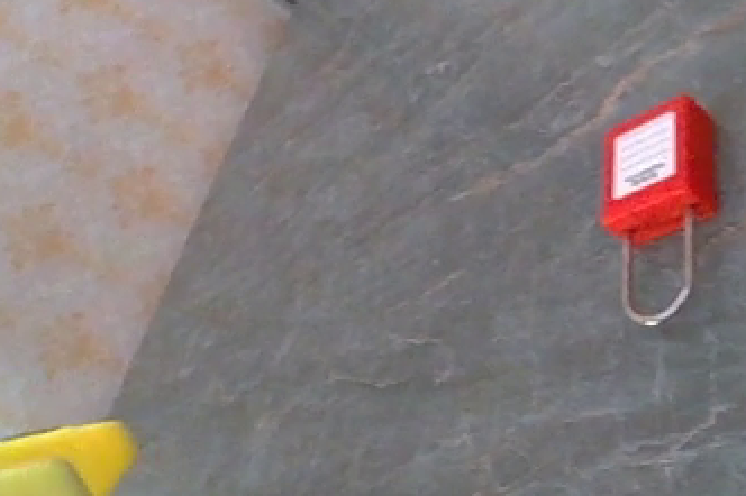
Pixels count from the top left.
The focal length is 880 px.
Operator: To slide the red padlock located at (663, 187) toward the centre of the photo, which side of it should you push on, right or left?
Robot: right
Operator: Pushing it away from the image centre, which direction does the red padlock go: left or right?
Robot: right
